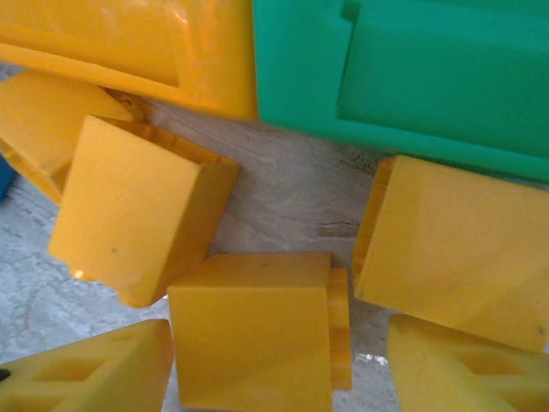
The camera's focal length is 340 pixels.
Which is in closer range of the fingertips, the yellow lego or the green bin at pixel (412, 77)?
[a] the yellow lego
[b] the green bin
[a]
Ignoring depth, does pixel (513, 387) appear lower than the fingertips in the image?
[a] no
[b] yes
[b]
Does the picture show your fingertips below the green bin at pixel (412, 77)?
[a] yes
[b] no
[a]
